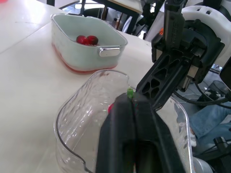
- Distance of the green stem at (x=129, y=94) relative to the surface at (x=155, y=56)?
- 83mm
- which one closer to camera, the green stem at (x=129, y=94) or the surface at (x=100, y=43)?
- the green stem at (x=129, y=94)
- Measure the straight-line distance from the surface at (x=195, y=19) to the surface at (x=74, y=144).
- 200mm
